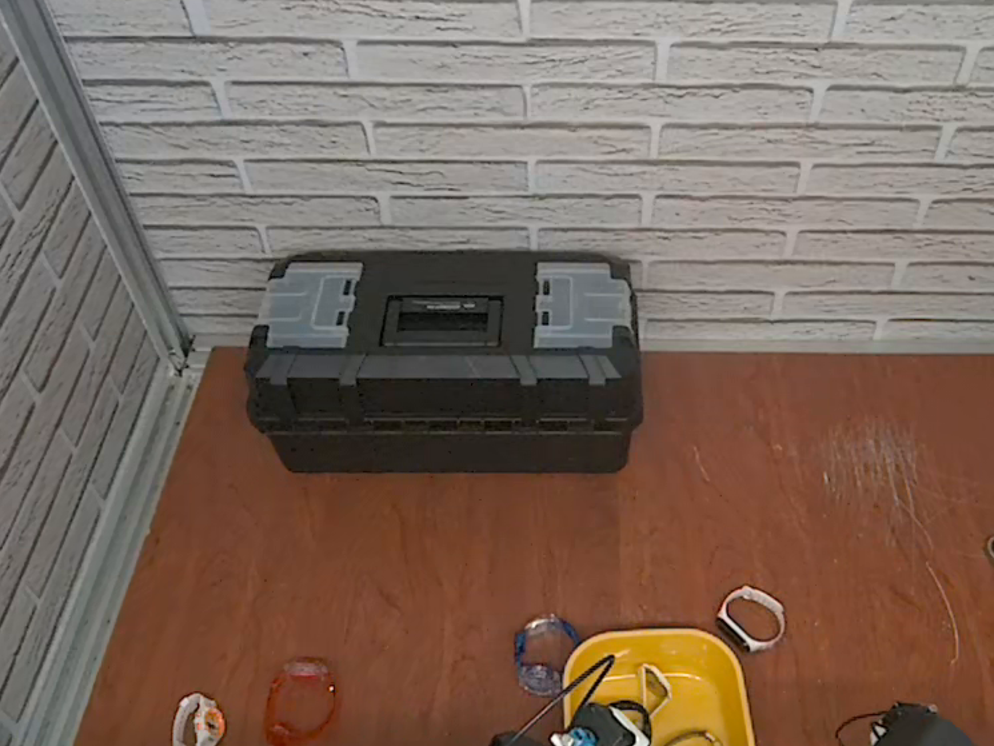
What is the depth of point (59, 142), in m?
1.00
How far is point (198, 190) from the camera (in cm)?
110.0
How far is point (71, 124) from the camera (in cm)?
99.7
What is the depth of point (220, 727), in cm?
90.6
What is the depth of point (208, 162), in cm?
107.1
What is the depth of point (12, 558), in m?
0.93
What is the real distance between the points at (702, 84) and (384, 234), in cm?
40.6
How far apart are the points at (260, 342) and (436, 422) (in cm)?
19.5
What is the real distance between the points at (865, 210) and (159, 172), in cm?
80.1
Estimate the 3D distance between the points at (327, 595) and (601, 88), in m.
0.60
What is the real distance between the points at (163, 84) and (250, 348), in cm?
28.7
